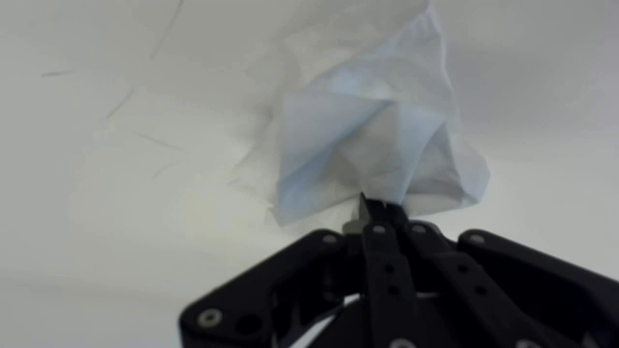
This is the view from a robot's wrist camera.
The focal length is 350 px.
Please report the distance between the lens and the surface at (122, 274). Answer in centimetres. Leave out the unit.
23.3
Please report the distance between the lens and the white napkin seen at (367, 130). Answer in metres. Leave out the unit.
0.163
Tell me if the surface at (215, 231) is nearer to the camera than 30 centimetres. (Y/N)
Y
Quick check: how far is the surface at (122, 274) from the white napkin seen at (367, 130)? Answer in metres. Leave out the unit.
0.186
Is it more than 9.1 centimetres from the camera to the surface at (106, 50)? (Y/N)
Y
